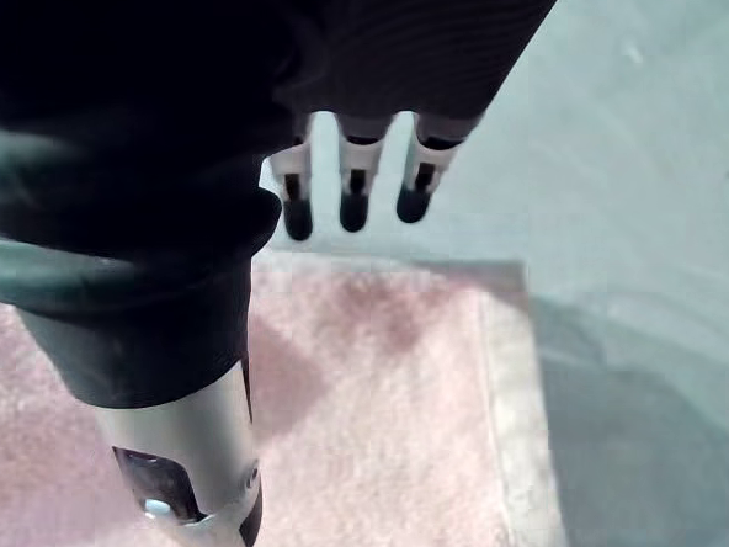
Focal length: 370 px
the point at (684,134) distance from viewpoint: 11.6 inches
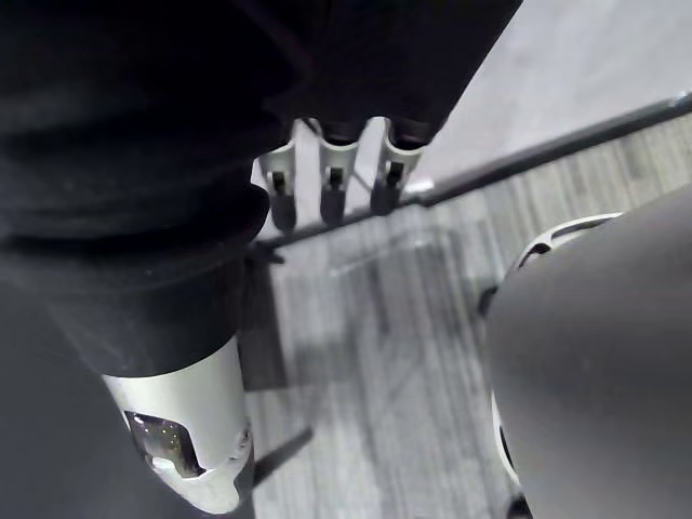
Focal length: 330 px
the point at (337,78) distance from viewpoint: 2.4 inches
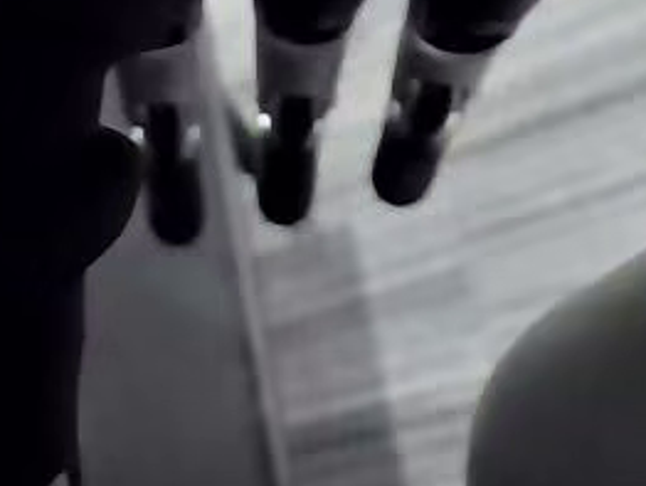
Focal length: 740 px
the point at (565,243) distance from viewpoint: 23.4 inches
